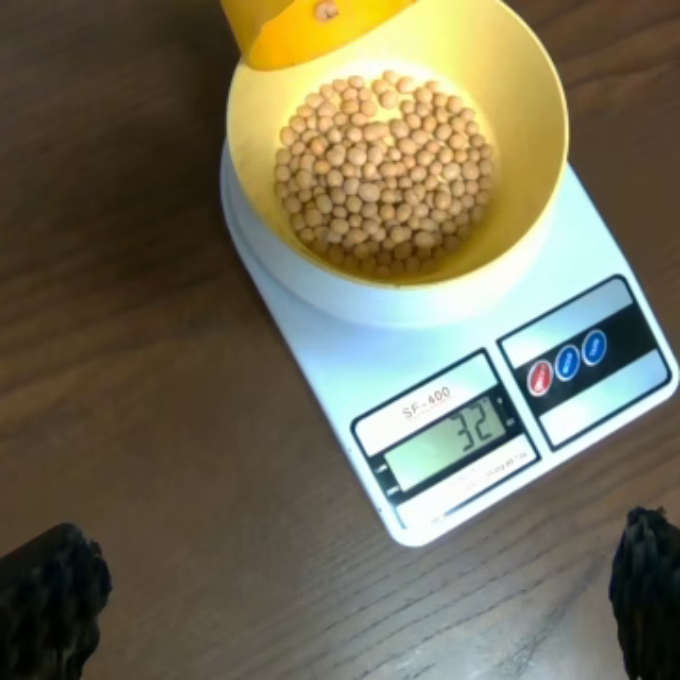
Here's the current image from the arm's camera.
[request] How big is the gap between the gripper tips and the pale yellow bowl near (461,44)? A rough figure will do.
[reply] It's 211 mm.
[request] Tell me if the white scale near (465,403) is further right than the fingers. True or false?
[reply] True
[request] Determine if the end effector, advanced 60 mm along its pointing direction, would still be short of the white scale near (465,403). True or false?
[reply] True
